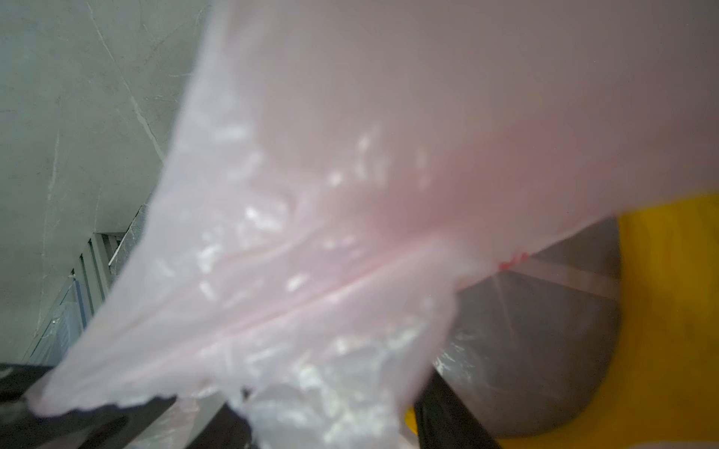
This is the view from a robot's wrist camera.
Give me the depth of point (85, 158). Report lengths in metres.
0.349 metres.
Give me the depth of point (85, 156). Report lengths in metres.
0.347 metres.
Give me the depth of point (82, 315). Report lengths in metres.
0.367 metres.
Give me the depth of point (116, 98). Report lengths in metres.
0.337 metres.
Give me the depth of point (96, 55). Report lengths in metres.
0.303 metres.
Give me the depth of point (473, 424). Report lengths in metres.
0.062 metres.
